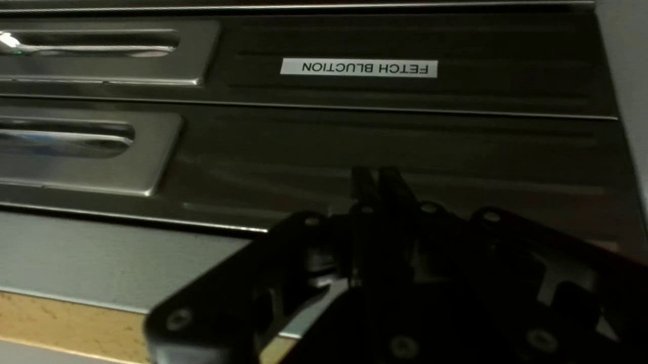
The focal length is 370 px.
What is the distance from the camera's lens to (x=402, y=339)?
0.227ft

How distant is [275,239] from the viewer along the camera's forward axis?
0.360 feet

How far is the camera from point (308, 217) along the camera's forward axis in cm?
12.1
